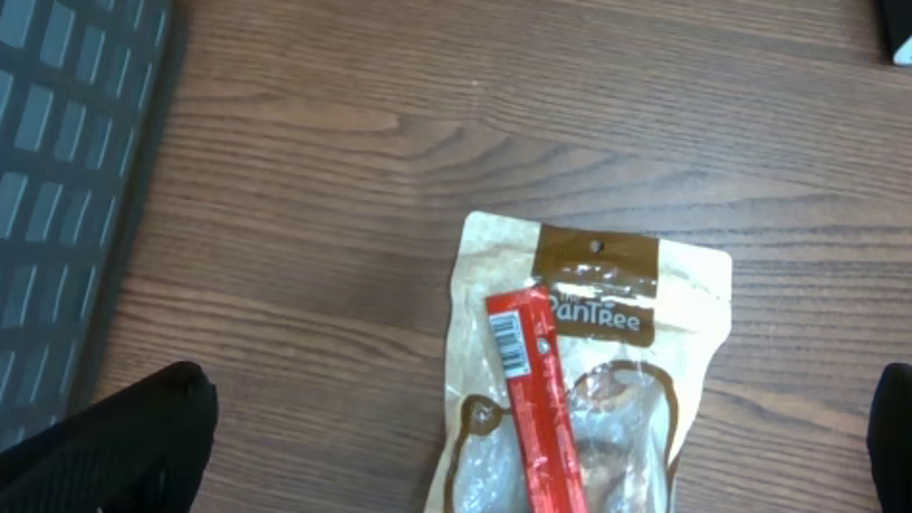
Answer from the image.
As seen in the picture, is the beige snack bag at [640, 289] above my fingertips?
Yes.
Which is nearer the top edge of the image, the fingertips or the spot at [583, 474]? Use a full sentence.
The fingertips are closer to the top edge than the spot at [583, 474].
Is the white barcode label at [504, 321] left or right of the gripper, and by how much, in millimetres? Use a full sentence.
The lateral shift required before the jaws line up with the white barcode label at [504, 321] is 15 millimetres to the left.
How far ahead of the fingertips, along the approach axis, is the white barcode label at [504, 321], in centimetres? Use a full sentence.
The approach-axis offset between the TCP and the white barcode label at [504, 321] is 19.0 centimetres.
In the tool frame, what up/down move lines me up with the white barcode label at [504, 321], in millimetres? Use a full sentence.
The up/down offset of the white barcode label at [504, 321] from the tool axis, in the gripper's own frame, is 139 millimetres down.
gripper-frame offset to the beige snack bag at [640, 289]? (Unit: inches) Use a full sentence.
The fingertips will meet the beige snack bag at [640, 289] after a gripper-frame move of 2.3 inches to the right, 5.3 inches down and 8.4 inches forward.
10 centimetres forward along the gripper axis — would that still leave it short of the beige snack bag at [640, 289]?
Yes.
